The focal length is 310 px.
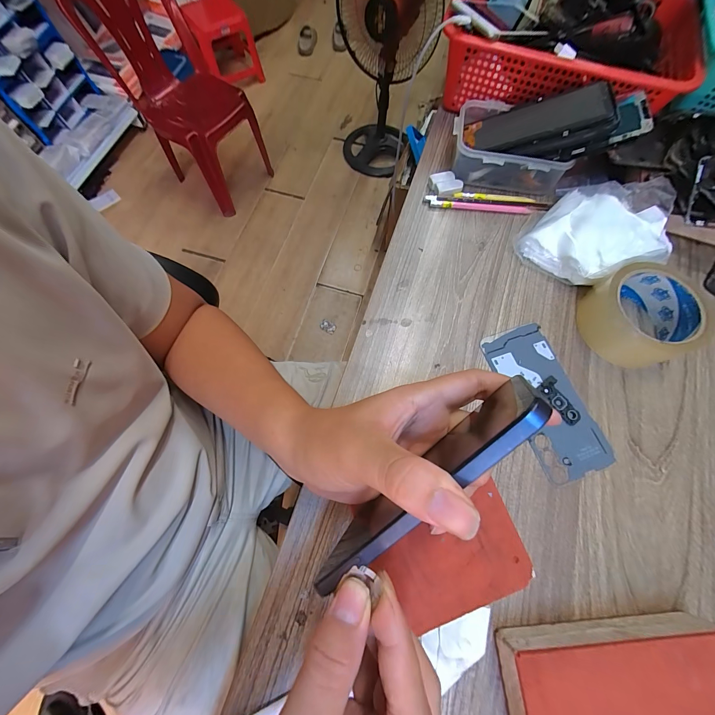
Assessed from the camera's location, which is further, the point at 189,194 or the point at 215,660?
the point at 189,194

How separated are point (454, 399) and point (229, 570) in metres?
0.40

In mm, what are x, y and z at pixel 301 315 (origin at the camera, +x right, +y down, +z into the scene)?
(-209, -155, 1157)

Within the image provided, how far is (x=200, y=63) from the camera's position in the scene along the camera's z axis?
1131 millimetres

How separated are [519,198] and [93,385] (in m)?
0.49

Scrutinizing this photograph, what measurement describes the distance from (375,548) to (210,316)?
29.6 cm

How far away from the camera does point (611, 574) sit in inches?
10.40

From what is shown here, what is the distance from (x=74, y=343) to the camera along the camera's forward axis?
21.8 centimetres

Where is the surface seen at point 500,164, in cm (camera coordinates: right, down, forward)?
(16.8, -22.6, 36.5)

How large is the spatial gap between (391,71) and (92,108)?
1.23m

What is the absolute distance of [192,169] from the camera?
1531 mm

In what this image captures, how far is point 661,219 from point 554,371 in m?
0.21

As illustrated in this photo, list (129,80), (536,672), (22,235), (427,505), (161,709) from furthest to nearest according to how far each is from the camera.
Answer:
(129,80), (161,709), (536,672), (22,235), (427,505)

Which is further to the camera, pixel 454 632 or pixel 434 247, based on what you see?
pixel 434 247

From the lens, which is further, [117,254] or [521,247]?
[521,247]

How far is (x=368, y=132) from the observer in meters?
1.43

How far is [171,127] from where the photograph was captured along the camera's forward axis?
1.11 m

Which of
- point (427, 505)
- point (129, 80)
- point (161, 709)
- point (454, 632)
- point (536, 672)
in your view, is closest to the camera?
point (427, 505)

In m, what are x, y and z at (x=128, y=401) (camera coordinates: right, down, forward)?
(-0.201, 0.039, 0.274)

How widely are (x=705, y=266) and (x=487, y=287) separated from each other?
10.52 inches

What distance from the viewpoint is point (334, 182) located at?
1315 millimetres

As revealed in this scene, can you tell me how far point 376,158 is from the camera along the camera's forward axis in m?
1.37

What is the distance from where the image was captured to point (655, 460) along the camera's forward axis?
0.30 metres
